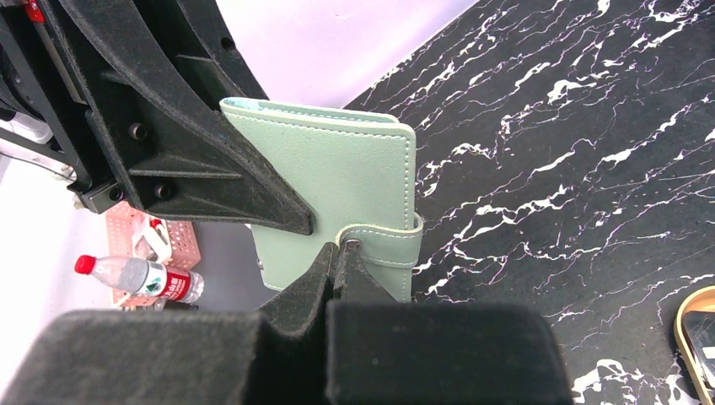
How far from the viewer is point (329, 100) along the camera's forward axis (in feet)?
2.507

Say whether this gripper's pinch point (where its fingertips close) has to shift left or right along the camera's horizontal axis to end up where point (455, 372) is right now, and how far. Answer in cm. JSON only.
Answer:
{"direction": "right", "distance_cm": 1.6}

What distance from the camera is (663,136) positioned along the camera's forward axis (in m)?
0.402

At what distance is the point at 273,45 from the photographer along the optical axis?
647mm

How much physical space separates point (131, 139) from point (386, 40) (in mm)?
640

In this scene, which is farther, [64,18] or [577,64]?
[577,64]

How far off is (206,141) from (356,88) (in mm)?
635

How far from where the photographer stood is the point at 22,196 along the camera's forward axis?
7.165 feet

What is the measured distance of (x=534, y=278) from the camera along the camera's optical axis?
0.421 meters

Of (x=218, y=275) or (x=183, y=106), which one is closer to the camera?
(x=183, y=106)

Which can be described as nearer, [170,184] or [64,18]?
[64,18]

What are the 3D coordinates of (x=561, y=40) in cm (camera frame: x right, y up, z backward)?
(29.2, 23.8, -51.8)

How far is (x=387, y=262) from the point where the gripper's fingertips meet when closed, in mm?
21

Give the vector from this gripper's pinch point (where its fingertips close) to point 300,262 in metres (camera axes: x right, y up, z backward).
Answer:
(-0.020, -0.009, -0.025)

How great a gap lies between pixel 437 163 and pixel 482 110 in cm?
10.4

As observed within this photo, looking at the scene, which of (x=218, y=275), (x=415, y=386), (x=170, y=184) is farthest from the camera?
(x=218, y=275)

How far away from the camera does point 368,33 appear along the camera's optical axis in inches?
26.76

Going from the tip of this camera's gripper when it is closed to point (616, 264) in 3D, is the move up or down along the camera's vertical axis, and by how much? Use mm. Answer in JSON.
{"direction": "down", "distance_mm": 44}

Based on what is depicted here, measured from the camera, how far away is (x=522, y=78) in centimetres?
53.0

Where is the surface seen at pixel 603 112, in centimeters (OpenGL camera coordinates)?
(30.4, 11.6, -44.9)

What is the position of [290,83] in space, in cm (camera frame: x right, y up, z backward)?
(-13.3, 24.1, -71.5)

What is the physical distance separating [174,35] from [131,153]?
5.1 centimetres

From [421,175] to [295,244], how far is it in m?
0.422

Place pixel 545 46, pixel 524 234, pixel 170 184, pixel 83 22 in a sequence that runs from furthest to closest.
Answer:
1. pixel 545 46
2. pixel 524 234
3. pixel 170 184
4. pixel 83 22

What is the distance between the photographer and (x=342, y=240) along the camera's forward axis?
0.489 feet

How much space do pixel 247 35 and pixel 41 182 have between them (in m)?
2.518

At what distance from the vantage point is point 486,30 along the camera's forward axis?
1.978 ft
